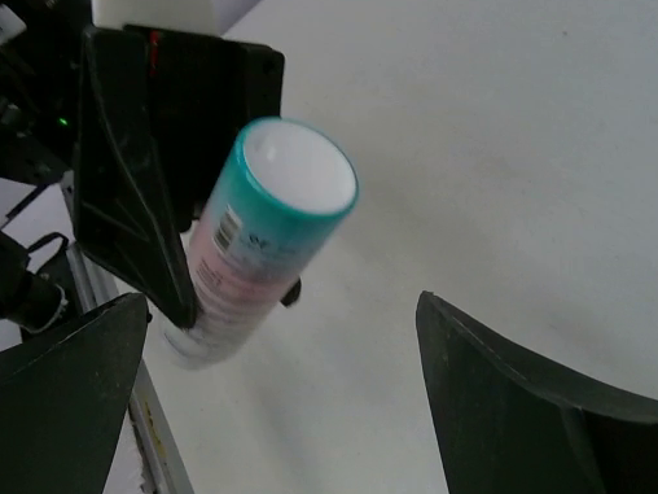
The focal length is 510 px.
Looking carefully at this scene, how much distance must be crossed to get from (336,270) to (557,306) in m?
0.190

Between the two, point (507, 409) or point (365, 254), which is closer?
point (507, 409)

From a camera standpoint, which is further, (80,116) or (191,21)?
(191,21)

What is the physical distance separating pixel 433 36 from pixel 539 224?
29.5 cm

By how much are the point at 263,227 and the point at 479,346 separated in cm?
8.1

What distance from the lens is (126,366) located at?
130 millimetres

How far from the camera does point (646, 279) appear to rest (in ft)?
1.160

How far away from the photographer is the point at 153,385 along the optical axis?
1.639 feet

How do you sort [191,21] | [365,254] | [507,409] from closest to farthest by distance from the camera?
[507,409]
[191,21]
[365,254]

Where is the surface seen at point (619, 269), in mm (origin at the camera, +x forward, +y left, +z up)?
(365, -205, -16)

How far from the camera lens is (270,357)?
456mm

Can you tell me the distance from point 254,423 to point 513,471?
0.372m

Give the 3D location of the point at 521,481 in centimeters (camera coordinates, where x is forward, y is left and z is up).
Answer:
(8.2, -3.1, -3.7)

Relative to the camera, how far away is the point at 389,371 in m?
0.399

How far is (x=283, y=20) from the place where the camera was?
777 millimetres

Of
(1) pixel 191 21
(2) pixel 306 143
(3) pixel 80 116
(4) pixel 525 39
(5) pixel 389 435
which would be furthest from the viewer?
(4) pixel 525 39

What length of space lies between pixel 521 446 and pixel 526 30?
21.42 inches

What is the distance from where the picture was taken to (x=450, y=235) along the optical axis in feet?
1.449

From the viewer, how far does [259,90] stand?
0.242 m

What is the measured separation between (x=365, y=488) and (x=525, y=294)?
0.599 feet

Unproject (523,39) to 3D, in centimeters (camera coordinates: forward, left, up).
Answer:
(52.4, -19.8, 21.1)

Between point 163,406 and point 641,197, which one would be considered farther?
point 163,406

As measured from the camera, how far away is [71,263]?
66.8 centimetres
